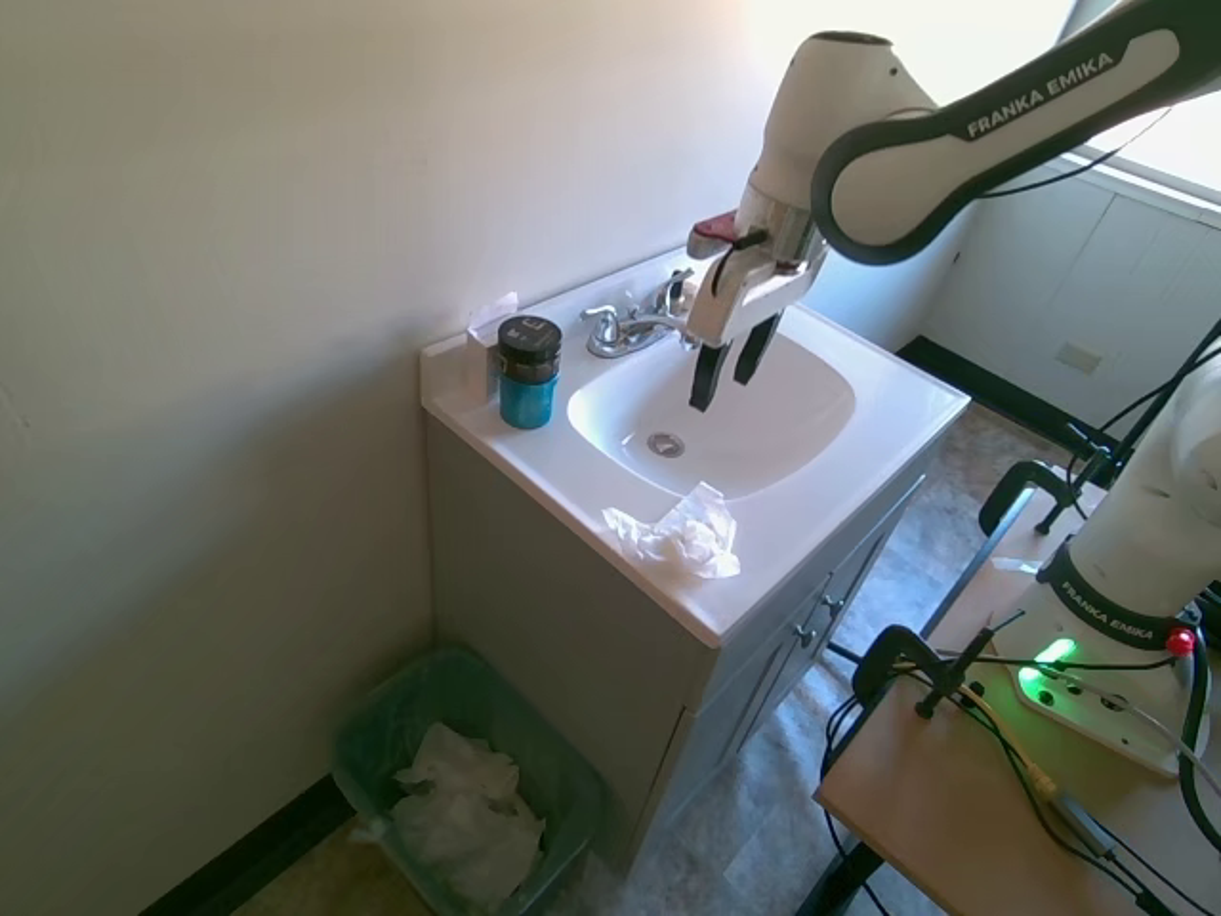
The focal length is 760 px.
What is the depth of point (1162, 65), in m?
0.448
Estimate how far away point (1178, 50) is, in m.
0.442
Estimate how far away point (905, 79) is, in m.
0.589
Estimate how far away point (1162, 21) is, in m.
0.439
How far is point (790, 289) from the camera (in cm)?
75.8
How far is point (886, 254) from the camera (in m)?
0.554
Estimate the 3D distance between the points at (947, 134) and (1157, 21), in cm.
11.9
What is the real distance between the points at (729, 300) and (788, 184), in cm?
10.8
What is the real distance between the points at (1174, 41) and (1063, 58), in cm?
5.6
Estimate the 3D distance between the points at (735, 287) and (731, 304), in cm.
1.6
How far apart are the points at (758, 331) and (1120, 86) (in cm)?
38.9
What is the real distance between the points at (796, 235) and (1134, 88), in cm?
25.7
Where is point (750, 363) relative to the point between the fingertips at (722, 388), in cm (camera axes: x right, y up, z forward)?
3.3, 2.8, 1.2
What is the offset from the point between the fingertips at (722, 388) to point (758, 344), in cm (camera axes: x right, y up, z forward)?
3.8, 4.7, -0.3
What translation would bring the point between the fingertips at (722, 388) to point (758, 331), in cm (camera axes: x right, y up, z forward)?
3.7, 6.0, -0.9
